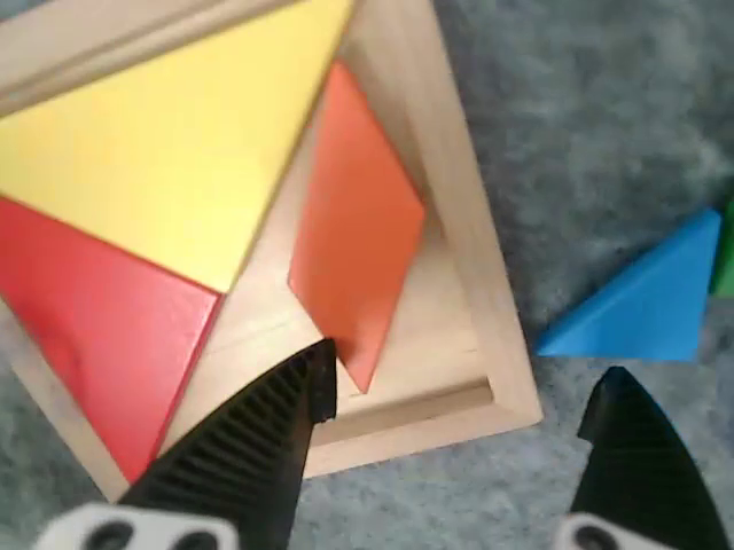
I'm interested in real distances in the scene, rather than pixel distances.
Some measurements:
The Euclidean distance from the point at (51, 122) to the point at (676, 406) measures 6.3 inches.
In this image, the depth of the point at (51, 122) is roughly 4.3 inches.
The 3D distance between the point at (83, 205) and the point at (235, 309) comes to 1.6 inches.
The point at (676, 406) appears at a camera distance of 5.2 inches.
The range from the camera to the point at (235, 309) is 5.0 inches.
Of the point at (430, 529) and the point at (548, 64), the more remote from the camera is the point at (430, 529).
